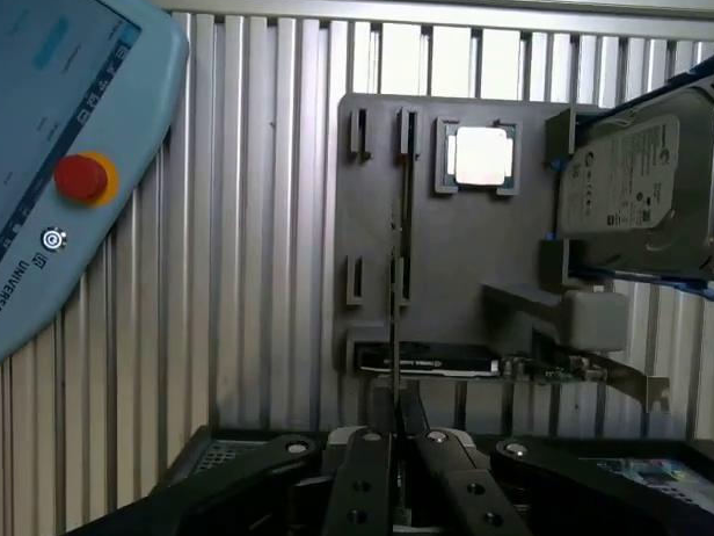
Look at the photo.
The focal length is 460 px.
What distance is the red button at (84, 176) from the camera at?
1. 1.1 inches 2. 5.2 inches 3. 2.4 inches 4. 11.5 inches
4.
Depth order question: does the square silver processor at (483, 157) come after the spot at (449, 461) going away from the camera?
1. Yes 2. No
1.
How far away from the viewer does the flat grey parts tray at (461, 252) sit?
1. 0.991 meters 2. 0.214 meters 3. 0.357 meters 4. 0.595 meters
3.
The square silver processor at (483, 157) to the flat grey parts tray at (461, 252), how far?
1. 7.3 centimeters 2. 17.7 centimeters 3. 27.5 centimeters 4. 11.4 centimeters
1.
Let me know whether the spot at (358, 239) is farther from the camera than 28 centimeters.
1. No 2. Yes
2.
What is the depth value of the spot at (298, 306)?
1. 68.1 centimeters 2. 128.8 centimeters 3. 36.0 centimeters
3.
